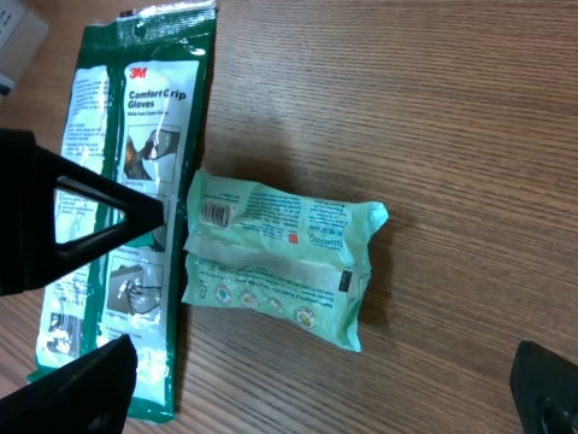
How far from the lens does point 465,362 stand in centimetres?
19.2

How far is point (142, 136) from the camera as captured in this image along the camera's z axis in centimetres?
28.4

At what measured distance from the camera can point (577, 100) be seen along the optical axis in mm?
172

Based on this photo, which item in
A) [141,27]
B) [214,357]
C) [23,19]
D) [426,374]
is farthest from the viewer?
[141,27]

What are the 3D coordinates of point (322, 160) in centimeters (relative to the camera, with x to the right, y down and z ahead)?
(2.0, -3.4, 23.4)

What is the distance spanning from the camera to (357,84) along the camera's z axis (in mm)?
225

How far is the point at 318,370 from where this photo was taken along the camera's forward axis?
23.0cm

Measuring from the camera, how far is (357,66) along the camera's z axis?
0.740ft

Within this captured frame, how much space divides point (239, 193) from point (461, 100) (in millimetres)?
134

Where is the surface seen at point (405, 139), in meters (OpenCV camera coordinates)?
(0.064, -0.043, 0.210)

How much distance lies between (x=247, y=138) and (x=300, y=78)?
0.05 m

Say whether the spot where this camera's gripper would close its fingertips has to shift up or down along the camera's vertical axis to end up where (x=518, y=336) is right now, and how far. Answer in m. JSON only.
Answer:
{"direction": "down", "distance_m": 0.024}

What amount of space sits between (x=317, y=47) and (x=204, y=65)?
0.274 feet

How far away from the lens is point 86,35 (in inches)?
13.42

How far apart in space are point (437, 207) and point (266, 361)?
14.1 centimetres

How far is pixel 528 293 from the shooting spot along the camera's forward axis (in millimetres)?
179

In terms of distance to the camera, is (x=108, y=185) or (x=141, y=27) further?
(x=141, y=27)

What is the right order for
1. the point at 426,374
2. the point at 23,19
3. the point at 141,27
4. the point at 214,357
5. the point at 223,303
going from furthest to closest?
the point at 141,27, the point at 214,357, the point at 223,303, the point at 426,374, the point at 23,19

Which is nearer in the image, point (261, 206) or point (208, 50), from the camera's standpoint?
point (261, 206)

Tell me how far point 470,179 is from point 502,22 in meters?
0.08

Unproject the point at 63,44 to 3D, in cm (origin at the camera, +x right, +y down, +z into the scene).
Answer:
(-19.6, -15.1, 35.7)

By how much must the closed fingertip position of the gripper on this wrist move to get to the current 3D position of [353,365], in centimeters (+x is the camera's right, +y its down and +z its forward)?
(2.9, 5.0, 12.6)

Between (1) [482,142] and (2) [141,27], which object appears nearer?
(1) [482,142]

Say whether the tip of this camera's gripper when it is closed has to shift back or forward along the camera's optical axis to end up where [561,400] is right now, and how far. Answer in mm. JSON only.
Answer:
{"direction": "back", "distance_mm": 24}

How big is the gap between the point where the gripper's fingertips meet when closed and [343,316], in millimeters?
105

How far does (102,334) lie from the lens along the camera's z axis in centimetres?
29.9

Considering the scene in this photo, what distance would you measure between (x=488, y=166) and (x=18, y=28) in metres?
0.22
